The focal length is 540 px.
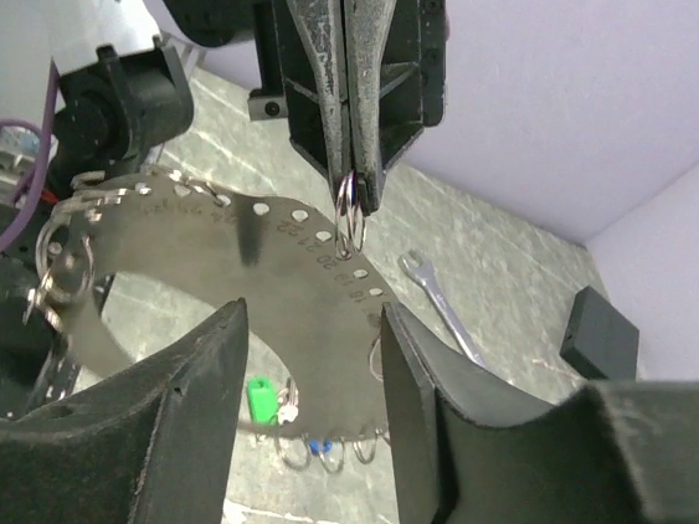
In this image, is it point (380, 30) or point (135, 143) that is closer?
point (380, 30)

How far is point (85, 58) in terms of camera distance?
35.0 centimetres

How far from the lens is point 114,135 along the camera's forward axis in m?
0.370

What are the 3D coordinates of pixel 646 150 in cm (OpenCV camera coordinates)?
(44.2, -16.6, 80.6)

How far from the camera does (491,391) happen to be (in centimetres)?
8.3

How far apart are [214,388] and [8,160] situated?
0.420m

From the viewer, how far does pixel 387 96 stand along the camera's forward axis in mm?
198

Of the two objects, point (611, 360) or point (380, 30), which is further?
point (611, 360)

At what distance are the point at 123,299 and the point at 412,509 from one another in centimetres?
37.7

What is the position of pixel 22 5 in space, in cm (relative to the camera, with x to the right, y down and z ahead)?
(-35.3, -27.7, 56.1)

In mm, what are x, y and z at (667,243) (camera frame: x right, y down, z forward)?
(480, -27, 821)

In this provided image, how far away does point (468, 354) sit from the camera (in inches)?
23.84

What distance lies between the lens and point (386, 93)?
19.8 cm

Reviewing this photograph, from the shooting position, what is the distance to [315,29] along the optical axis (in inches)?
6.05

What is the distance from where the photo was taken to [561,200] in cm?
88.0

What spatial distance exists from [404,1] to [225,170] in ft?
1.398

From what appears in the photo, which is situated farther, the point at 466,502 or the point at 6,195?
the point at 6,195

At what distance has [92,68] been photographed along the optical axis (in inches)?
13.81

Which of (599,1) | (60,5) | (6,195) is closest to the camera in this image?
(60,5)

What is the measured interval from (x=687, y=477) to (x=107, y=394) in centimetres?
8.0

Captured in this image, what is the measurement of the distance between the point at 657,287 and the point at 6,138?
0.847m

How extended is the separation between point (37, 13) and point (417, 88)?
0.557 meters

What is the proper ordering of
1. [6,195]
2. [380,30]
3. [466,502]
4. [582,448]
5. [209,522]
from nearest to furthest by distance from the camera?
[582,448] < [466,502] < [209,522] < [380,30] < [6,195]
